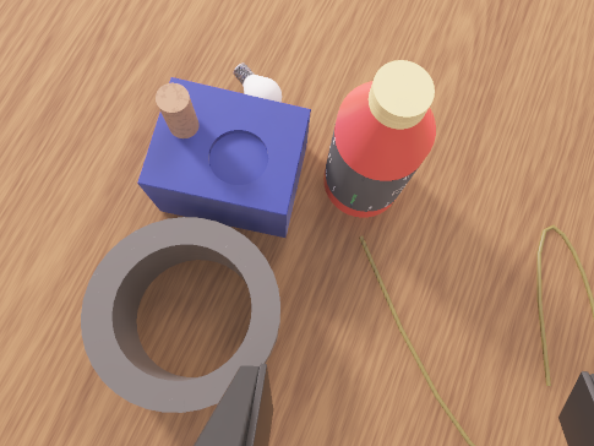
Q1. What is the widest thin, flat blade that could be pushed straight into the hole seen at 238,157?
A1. 3.5cm

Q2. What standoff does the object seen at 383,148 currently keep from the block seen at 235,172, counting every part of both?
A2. 1.6cm

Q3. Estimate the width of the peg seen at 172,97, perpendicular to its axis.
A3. 1.7cm

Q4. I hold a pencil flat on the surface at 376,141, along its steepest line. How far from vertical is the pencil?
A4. 30°

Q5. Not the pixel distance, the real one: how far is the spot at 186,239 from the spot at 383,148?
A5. 12.5cm

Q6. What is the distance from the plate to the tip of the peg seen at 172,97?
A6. 3.2cm

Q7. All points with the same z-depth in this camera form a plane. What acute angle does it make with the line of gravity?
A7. 75°

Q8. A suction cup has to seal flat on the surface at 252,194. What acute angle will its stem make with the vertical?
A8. 0°

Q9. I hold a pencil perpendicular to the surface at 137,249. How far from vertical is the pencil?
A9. 0°

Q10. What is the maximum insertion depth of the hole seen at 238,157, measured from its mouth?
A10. 0.4cm

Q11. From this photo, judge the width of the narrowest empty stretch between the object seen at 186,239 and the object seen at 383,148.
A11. 6.6cm

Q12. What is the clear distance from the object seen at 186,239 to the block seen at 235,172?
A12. 1.0cm

